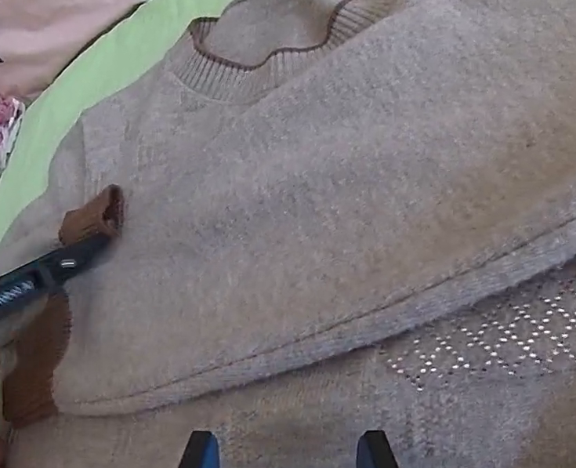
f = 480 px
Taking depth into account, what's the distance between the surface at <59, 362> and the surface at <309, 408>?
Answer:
173 mm.
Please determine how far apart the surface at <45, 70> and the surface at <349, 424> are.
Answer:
587 mm.
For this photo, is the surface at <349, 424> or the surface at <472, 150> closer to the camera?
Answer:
The surface at <349, 424>.
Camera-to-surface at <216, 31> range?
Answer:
302 mm.
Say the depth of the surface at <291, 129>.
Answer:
213 mm.
